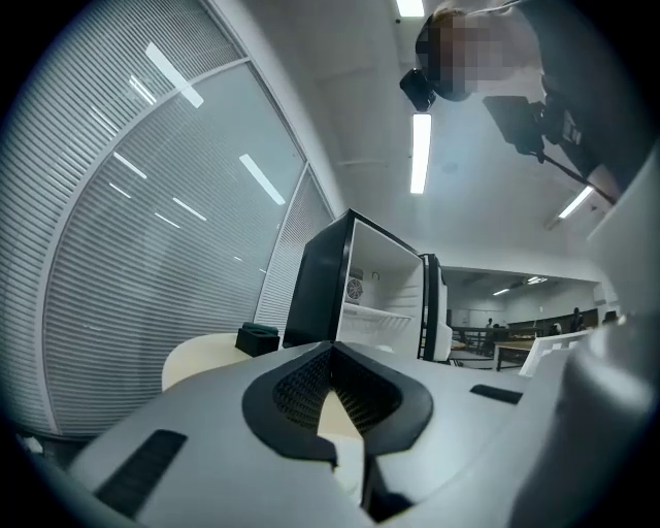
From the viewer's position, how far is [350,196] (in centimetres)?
286.7

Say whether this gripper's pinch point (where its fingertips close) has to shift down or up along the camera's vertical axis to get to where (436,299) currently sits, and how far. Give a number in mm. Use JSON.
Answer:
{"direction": "down", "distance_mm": 74}

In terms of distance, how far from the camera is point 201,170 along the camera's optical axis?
575 millimetres

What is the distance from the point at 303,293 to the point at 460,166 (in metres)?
2.693

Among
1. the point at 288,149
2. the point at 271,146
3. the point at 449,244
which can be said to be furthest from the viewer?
the point at 449,244

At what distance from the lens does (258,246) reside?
1.011 meters

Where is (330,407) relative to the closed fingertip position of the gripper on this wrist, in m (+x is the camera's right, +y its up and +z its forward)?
(-0.010, -0.236, 0.144)

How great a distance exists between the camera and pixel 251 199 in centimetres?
91.3

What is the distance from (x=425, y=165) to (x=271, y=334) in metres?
2.403

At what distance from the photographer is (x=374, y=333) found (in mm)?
667

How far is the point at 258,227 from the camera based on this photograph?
0.995 meters

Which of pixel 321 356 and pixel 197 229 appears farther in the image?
pixel 197 229

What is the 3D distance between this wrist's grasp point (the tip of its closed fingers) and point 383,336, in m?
0.625

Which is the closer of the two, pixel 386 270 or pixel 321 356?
pixel 321 356

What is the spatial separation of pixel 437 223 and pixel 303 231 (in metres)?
2.660

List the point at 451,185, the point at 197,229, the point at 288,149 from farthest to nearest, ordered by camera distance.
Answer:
1. the point at 451,185
2. the point at 288,149
3. the point at 197,229

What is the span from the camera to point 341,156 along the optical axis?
2.216 m

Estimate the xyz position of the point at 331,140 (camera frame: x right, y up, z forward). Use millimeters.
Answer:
(2, 1905, 1986)

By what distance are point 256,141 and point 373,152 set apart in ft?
6.074

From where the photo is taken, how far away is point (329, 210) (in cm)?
218.2

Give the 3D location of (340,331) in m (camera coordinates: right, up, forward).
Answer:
(0.037, -0.256, 0.583)

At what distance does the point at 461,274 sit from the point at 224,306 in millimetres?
5569

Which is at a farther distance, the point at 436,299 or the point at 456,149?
the point at 456,149

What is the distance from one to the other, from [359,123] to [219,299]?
8.520ft

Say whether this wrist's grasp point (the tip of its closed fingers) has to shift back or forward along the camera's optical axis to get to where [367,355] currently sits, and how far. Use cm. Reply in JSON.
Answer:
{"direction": "back", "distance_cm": 2.3}

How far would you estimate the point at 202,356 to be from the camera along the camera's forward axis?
1.025 ft

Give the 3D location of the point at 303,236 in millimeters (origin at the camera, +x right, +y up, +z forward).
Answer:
(-282, 304, 1559)
